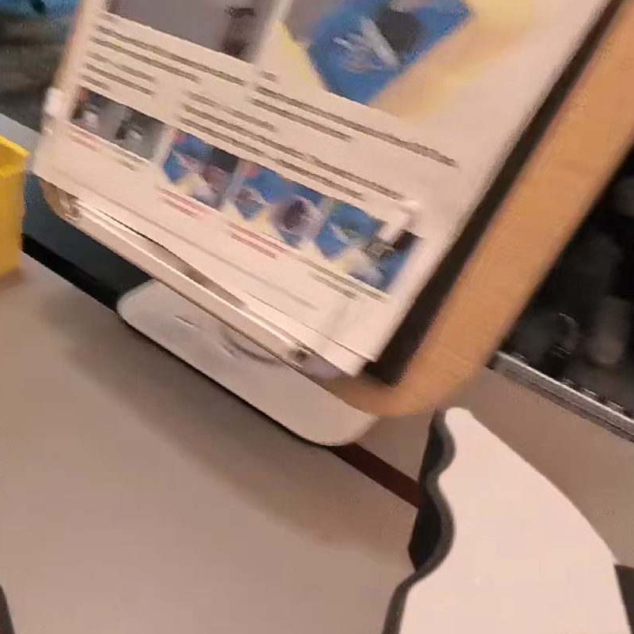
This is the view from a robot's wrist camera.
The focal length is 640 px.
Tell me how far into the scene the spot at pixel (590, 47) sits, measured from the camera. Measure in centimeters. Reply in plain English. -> Estimated at 32.8 cm.
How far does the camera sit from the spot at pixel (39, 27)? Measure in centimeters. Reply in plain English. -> Somewhere near 354.1 cm.
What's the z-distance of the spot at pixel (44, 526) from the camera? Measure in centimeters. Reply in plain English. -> Looks like 33.6 cm.
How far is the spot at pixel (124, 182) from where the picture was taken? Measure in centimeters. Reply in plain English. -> The depth is 41.8 cm.
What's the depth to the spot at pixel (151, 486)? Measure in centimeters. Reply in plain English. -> It's about 37.9 cm away.
